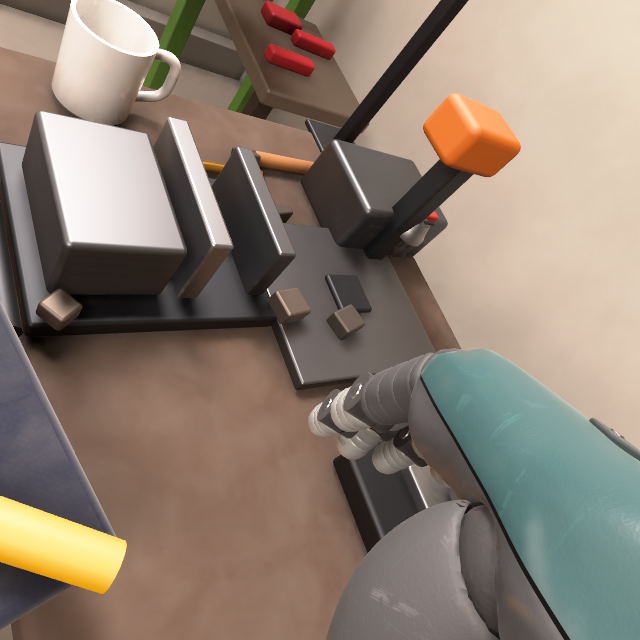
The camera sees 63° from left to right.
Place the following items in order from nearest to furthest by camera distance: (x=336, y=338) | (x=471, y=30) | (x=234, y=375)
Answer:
(x=234, y=375), (x=336, y=338), (x=471, y=30)

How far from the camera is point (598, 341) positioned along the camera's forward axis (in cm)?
112.4

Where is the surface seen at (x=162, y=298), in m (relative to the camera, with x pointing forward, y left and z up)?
(0.445, 0.133, 0.018)

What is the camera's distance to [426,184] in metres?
0.591

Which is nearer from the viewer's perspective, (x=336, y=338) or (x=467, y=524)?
(x=467, y=524)

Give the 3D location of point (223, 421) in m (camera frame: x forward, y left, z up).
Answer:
(0.437, 0.080, -0.084)

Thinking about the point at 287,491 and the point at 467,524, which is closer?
the point at 467,524

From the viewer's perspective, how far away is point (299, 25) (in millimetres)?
1351

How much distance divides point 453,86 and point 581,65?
329 mm

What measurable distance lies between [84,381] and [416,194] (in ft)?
1.322

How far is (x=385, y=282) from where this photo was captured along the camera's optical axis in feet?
2.154

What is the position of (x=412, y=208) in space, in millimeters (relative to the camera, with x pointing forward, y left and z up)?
(606, -107, 129)

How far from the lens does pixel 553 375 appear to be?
119.9cm

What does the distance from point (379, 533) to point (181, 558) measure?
0.163m

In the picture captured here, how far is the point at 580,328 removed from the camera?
115.1 centimetres

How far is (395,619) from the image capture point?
9.1 centimetres

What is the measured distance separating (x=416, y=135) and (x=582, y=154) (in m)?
0.473

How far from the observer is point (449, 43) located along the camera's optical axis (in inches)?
54.39

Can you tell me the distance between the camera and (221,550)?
14.95 inches

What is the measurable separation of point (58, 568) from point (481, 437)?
9.16 inches

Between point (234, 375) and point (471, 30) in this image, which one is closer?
point (234, 375)

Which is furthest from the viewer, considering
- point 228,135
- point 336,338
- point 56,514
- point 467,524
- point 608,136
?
point 608,136

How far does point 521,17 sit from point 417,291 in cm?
91.2
